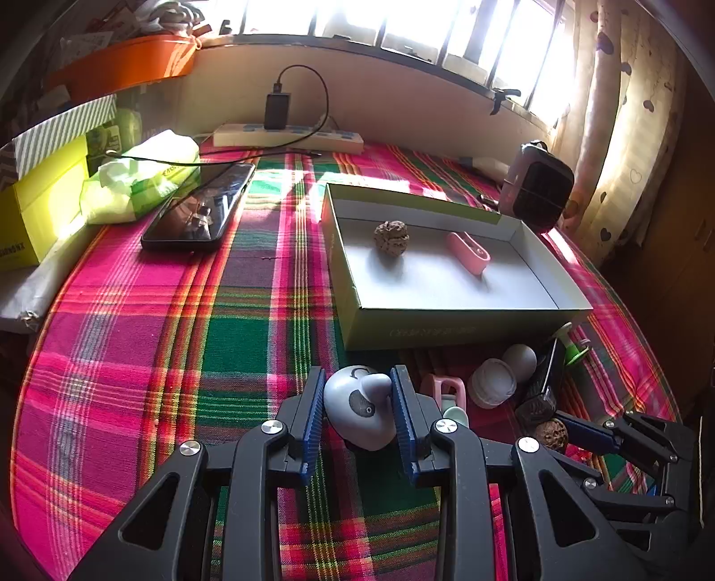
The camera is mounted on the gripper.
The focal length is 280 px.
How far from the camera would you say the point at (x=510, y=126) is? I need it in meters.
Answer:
0.514 m
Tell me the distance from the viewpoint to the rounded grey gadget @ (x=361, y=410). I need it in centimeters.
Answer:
10.7 cm
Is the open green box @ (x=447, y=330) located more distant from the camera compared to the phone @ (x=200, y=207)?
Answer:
no
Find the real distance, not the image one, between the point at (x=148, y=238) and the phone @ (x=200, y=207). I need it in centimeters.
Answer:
5.9 cm
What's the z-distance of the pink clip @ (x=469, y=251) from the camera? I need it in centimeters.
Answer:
23.5 cm
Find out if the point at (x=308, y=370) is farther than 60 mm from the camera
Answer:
yes
